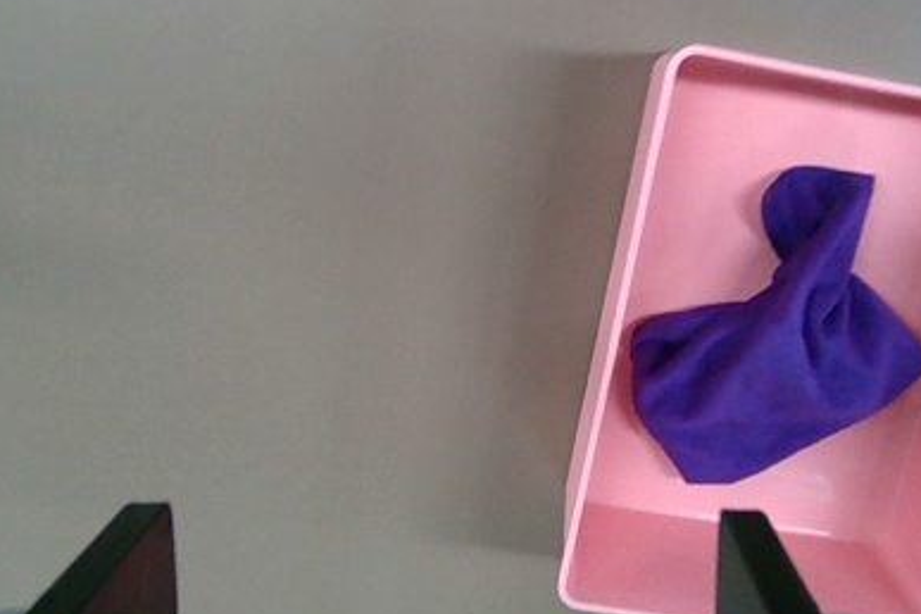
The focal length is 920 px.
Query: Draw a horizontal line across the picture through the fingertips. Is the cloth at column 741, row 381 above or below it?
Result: above
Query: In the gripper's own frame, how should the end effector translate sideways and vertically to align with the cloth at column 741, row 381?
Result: right by 5.9 inches, down by 3.9 inches
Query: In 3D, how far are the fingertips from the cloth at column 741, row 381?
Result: around 16.6 inches
